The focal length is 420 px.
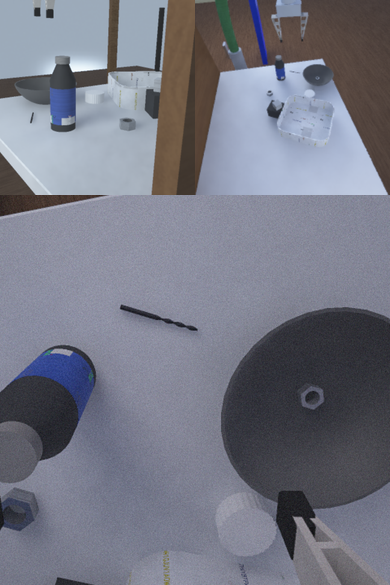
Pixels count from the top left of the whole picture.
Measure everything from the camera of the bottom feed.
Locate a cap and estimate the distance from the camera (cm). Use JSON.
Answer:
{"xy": [245, 524], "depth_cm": 38.8}

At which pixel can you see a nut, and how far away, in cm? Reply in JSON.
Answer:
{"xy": [314, 401], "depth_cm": 37.3}

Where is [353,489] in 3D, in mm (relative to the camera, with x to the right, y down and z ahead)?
(136, 85, 366)

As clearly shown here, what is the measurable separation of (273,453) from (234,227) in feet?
0.64

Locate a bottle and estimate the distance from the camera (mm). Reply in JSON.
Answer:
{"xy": [37, 414], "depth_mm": 233}

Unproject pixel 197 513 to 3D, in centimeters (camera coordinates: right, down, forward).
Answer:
(0.3, 12.1, 41.1)

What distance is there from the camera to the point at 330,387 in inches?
14.82

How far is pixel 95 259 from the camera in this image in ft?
1.07

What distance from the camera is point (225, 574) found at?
1.350ft

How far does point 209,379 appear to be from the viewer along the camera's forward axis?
0.37 metres

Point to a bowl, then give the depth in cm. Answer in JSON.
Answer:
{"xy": [351, 416], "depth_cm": 38.5}

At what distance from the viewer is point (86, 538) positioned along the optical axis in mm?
408

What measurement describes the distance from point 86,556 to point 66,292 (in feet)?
0.85

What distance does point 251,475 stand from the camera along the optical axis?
35.3cm

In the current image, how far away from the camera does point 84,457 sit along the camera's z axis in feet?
1.25

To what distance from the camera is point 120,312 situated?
0.34 meters
